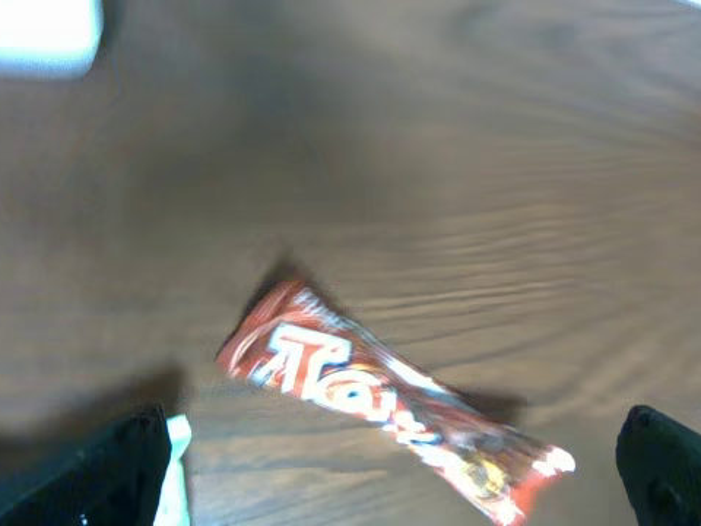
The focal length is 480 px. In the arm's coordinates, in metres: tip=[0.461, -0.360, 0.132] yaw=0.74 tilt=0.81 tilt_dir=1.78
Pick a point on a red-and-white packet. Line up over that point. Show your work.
Red-and-white packet: at (304, 352)
Spot straight below the gripper: (245, 397)
Error right in the image ~ 0.020 m
Error up in the image ~ 0.019 m
Image right, in the arm's axes = (cos(yaw), sin(yaw)) = (cos(0.74), sin(0.74)) = (0.738, 0.674)
Image up, in the arm's axes = (-sin(yaw), cos(yaw)) = (-0.674, 0.738)
Move = error right * image right + error up * image up = 0.020 * (0.738, 0.674) + 0.019 * (-0.674, 0.738) = (0.002, 0.028) m
Goal = tip + move = (0.461, -0.360) + (0.002, 0.028) = (0.463, -0.332) m
Distance to move = sqrt(0.002**2 + 0.028**2) = 0.028 m
Lined up already (within 0.02 m)? 0.028 >= 0.02, so no
